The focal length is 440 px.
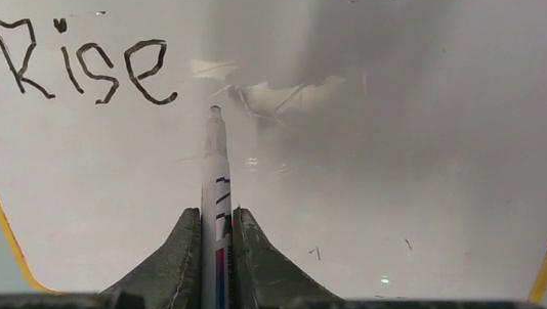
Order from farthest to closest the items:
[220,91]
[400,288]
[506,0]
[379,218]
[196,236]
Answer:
[400,288] → [379,218] → [220,91] → [506,0] → [196,236]

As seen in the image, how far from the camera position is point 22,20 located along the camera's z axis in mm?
182

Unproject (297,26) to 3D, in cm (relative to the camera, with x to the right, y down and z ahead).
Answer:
(0.9, -5.1, 17.9)

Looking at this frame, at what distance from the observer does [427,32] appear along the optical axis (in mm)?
178

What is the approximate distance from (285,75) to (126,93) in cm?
7.3

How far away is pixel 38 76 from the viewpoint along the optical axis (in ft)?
0.641

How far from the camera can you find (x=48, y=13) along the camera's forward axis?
0.180m

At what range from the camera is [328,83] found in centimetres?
19.1

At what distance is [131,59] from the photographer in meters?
0.189

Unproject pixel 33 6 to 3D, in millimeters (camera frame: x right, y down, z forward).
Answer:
(-103, -64, 178)

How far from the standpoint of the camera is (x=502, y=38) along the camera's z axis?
0.584 ft

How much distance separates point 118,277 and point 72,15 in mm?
159

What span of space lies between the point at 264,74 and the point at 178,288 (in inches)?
4.97

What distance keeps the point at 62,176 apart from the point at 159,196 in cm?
5.4

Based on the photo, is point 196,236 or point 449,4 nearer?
point 196,236

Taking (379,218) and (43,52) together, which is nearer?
(43,52)

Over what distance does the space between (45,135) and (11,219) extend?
70 millimetres

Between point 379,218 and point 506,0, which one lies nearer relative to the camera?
point 506,0

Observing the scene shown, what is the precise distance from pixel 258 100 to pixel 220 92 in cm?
1.7

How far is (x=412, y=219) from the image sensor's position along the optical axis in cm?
22.7

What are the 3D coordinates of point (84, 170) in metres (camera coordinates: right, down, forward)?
(-0.100, 0.008, 0.222)

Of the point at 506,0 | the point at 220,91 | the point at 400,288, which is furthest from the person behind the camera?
the point at 400,288

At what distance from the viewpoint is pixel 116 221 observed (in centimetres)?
23.9
